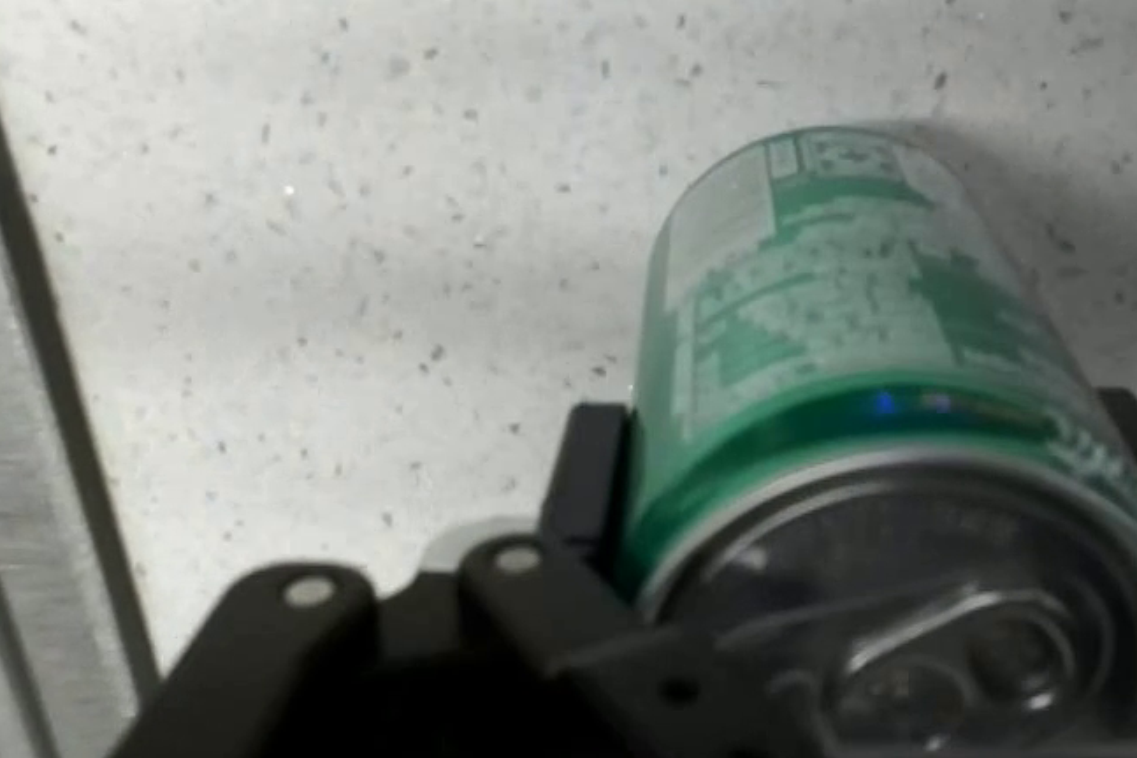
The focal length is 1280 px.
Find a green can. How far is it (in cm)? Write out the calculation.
Position in the image: (900, 524)
Edges: (634, 453), (1116, 436)
Size in pixels = sqrt((1116 - 634)^2 + (453 - 436)^2) = 482 px
True size ≈ 5.1 cm
Depth = focal length * true size / size in pixels = 1280 * 5.1 / 482 = 13.5 cm
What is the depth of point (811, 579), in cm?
12.7
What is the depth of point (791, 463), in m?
0.124
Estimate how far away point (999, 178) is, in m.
0.221
